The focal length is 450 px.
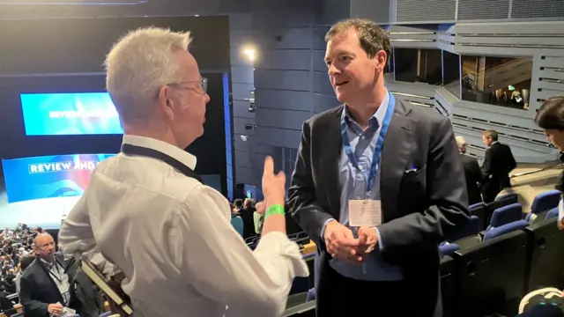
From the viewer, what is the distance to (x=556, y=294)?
2217 mm

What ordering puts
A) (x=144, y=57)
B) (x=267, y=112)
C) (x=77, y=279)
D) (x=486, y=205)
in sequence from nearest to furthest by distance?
1. (x=144, y=57)
2. (x=77, y=279)
3. (x=486, y=205)
4. (x=267, y=112)

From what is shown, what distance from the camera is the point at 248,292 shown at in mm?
1001

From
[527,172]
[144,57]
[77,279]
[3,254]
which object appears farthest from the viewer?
[3,254]

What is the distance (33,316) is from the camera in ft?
12.6

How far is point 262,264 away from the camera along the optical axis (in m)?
1.08

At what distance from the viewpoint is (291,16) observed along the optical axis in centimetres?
1167

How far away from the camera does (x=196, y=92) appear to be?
1129mm

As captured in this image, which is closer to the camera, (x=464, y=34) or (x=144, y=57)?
(x=144, y=57)

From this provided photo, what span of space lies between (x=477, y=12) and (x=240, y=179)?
27.5 ft

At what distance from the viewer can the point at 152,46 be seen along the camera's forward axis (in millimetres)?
1066

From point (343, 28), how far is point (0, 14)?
10.9 metres

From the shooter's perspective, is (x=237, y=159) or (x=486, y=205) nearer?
(x=486, y=205)

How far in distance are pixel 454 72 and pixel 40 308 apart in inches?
353

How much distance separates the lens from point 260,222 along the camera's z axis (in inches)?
245

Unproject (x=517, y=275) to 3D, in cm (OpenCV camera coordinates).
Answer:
(149, 74, 287)

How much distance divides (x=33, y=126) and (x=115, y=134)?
1.96 m

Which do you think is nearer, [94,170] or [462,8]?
[94,170]

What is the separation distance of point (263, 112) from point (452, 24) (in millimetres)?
5727

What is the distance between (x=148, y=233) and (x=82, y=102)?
443 inches

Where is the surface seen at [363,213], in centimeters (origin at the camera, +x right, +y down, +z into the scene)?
(27, 19, 153)

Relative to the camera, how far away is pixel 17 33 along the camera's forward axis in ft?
33.3

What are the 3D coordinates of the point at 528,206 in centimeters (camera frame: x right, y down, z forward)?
(302, 59, 555)
